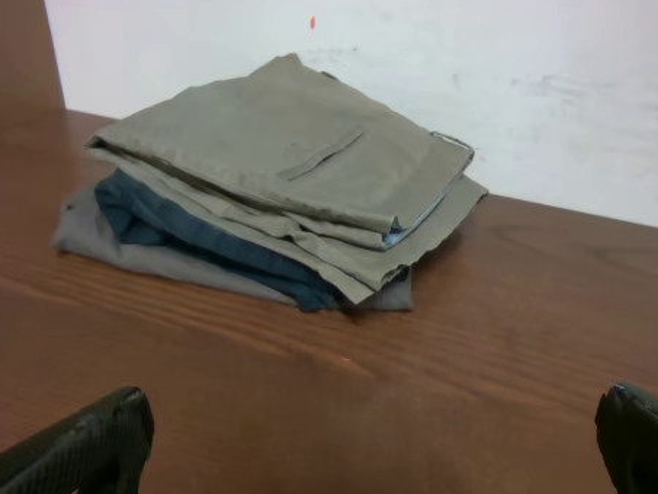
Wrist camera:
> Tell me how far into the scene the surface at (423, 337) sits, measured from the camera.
Roughly 35.8 centimeters
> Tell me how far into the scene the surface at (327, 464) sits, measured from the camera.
Roughly 26.5 centimeters
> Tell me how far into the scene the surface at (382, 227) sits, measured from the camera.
Roughly 34.6 centimeters
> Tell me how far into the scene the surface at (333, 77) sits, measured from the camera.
Roughly 55.8 centimeters
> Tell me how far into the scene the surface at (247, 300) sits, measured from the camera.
Roughly 38.0 centimeters
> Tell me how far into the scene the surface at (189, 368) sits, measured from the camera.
Roughly 31.9 centimeters
